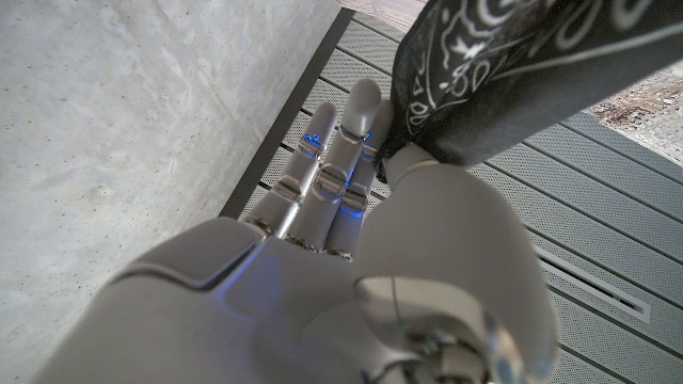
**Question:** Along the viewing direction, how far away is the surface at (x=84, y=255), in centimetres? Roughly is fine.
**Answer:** 55 centimeters.

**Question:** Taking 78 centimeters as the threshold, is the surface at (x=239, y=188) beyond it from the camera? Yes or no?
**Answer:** Yes.

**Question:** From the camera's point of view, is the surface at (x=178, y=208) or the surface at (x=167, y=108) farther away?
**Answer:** The surface at (x=178, y=208).

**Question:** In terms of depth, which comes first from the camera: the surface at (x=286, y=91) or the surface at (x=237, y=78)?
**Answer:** The surface at (x=237, y=78).

